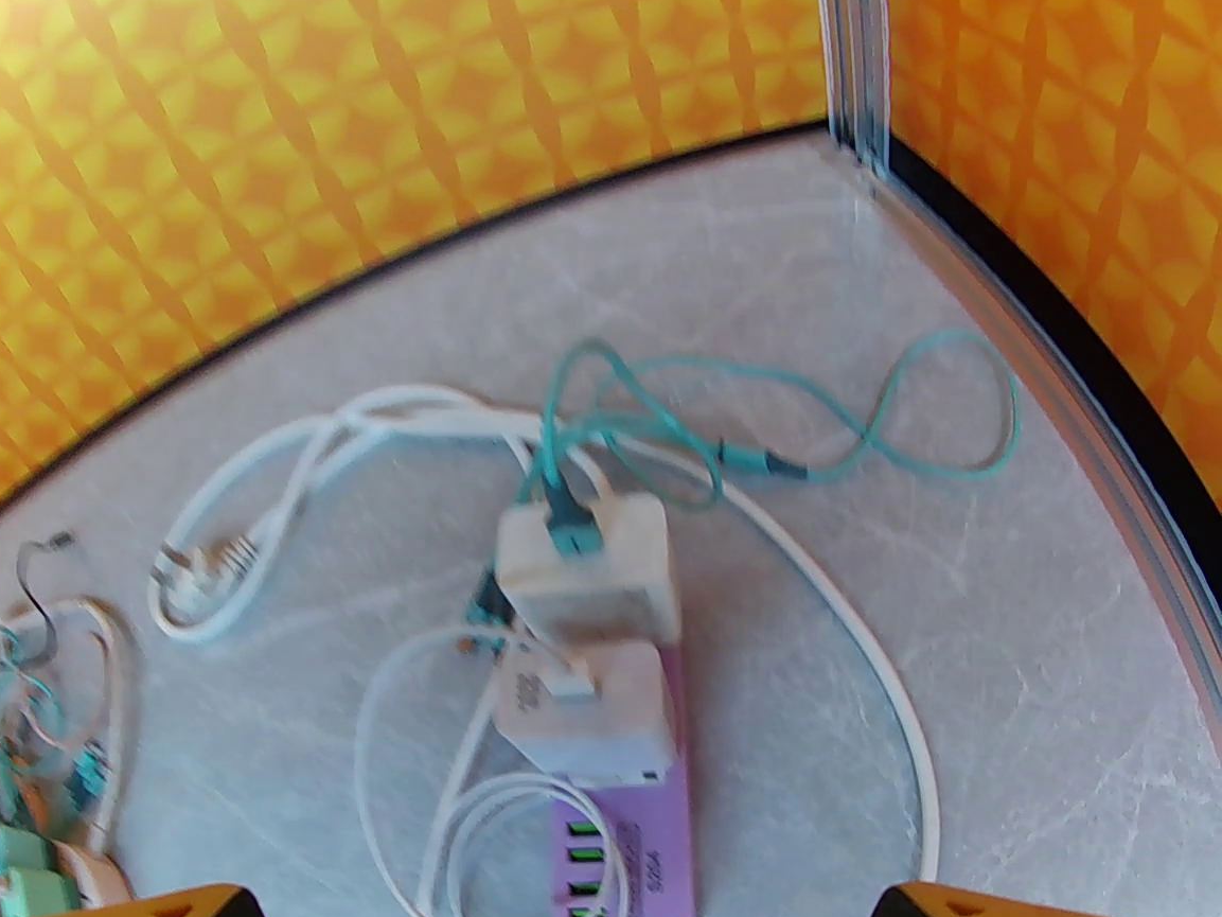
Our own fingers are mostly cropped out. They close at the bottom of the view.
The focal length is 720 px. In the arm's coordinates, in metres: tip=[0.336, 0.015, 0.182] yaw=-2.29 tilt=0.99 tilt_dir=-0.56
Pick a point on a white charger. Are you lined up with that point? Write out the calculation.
White charger: at (616, 592)
Spot straight below the gripper: (660, 910)
Error right in the image ≈ -0.004 m
Error up in the image ≈ 0.096 m
Image right, in the arm's axes = (cos(yaw), sin(yaw)) = (cos(-2.29), sin(-2.29)) = (-0.659, -0.752)
Image up, in the arm's axes = (-sin(yaw), cos(yaw)) = (0.752, -0.659)
Move = error right × image right + error up × image up = -0.004 × (-0.659, -0.752) + 0.096 × (0.752, -0.659) = (0.075, -0.060) m
New position = tip + move = (0.336, 0.015) + (0.075, -0.060) = (0.411, -0.045) m
Distance to move = √(0.075² + (-0.060)²) = 0.096 m
Lined up (within 0.02 m)? 0.096 ≥ 0.02, so no
